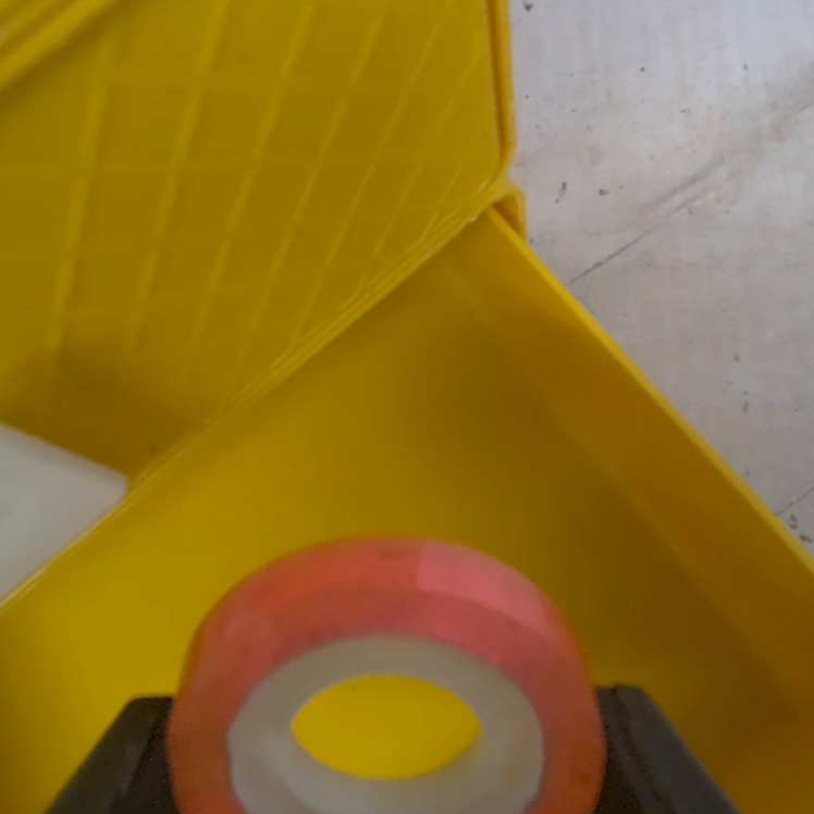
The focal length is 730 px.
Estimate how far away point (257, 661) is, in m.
0.07
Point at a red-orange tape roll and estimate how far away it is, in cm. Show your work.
Position in the image: (417, 608)
Edge pixels: (169, 755), (590, 685)
Size in the image = √((590 − 169)² + (755 − 685)²) = 427 px
True size ≈ 4.4 cm
Depth = focal length × true size ÷ size in the image = 730 × 4.4 ÷ 427 = 7.5 cm
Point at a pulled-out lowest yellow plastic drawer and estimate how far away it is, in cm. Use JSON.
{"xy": [468, 422], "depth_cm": 19.2}
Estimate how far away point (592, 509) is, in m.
0.18
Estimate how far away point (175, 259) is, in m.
0.09
